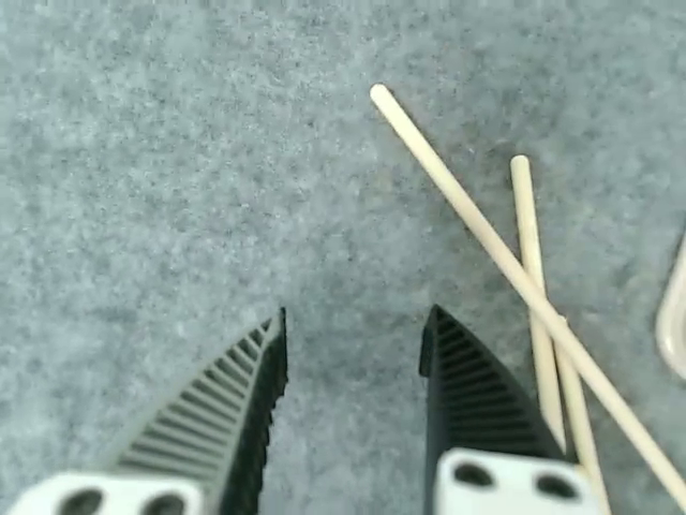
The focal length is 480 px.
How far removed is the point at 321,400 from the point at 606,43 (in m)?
0.160

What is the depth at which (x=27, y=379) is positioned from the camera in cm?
15.1

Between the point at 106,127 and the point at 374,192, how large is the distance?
92 millimetres

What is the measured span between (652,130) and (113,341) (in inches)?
7.70

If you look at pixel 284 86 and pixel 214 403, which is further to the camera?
pixel 284 86

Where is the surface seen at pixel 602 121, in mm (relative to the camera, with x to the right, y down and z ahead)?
(91, -48, 170)

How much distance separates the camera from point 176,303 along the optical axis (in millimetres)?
155

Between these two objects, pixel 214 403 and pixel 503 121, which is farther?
pixel 503 121

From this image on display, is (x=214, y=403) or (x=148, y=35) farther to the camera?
(x=148, y=35)

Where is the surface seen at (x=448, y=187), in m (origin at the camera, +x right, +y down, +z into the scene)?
(0.036, -0.024, 0.160)

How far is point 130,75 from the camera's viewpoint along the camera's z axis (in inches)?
6.43

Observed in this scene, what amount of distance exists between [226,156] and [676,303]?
15.8 cm

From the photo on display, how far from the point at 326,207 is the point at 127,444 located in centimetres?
9.8

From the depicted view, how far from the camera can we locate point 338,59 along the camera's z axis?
168 millimetres

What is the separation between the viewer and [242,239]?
0.159 meters

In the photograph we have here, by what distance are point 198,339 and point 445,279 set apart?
83mm

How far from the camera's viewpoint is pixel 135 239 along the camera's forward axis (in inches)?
6.19

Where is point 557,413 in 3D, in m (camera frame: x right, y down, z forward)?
(0.069, 0.049, 0.155)

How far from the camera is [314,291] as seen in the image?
158 mm

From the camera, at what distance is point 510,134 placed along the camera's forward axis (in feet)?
0.550

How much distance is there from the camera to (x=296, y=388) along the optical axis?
15.5cm
